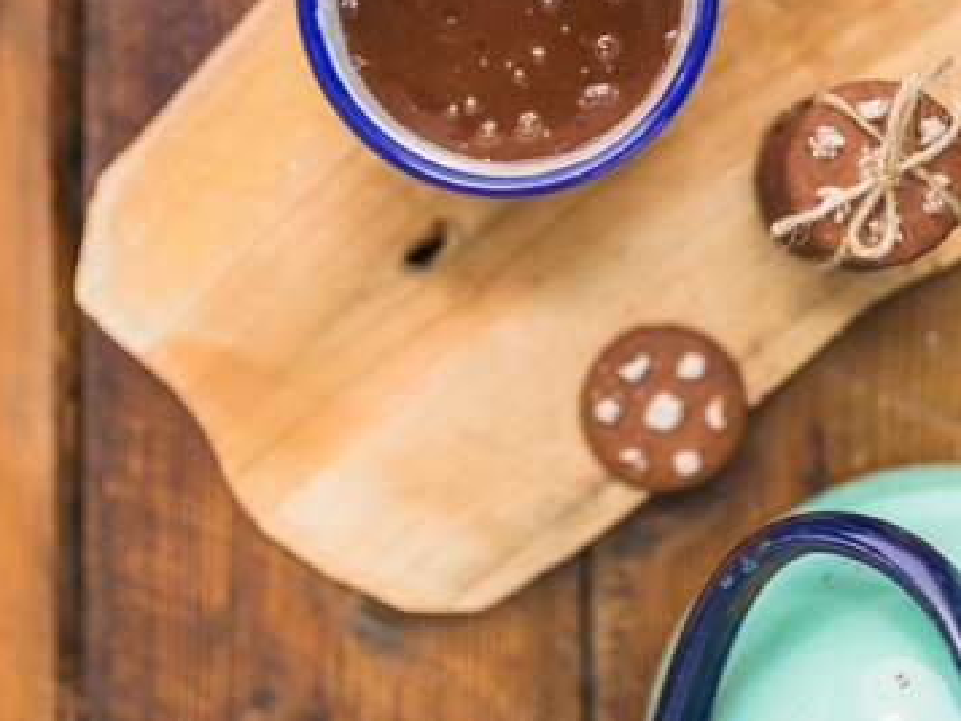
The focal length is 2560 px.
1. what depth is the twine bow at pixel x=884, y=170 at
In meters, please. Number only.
0.510
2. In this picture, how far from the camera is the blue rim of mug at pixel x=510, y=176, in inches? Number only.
20.3
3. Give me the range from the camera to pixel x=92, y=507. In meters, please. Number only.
0.580
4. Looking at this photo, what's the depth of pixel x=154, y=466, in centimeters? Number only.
57.7
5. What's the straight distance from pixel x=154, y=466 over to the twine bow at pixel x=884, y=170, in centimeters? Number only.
18.2
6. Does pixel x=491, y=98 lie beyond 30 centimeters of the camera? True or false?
true
